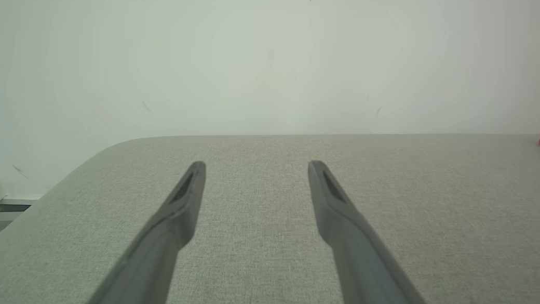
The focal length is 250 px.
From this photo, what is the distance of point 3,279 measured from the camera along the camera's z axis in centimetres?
20.7

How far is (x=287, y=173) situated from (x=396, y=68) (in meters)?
0.439

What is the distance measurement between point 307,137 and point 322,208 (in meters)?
0.391

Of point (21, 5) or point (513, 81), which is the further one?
point (513, 81)

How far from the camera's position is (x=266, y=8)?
0.543 m

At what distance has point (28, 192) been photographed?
2.344 ft

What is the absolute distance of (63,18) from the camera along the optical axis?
0.527 m

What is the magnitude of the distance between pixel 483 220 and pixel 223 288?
0.277 meters

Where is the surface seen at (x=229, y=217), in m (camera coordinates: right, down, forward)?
(-0.045, 0.072, 0.270)

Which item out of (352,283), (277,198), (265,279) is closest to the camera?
(352,283)

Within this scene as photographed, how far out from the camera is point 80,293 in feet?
0.643

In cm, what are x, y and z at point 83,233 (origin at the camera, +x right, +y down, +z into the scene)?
(-20.7, 9.1, 25.6)

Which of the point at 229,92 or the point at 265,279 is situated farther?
the point at 229,92

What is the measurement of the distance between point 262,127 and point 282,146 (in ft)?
0.787

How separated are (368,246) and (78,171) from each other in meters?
0.474

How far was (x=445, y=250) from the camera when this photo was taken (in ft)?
0.773

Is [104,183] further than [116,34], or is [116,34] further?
[116,34]

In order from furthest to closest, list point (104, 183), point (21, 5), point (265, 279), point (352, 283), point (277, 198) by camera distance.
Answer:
point (21, 5) → point (104, 183) → point (277, 198) → point (265, 279) → point (352, 283)

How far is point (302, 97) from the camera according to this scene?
2.069 feet

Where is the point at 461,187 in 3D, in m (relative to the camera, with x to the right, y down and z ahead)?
(0.239, 0.044, 0.317)

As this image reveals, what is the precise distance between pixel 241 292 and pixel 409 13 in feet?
2.084

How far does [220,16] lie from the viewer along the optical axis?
1.791ft

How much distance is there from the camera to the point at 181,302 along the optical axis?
0.192 m
